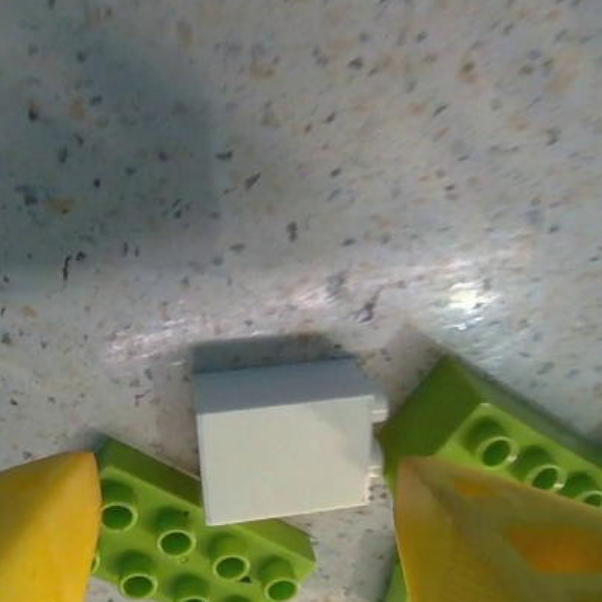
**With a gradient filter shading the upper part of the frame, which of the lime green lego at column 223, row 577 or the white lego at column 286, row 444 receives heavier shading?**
the white lego

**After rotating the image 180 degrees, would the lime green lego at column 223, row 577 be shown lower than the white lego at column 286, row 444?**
no

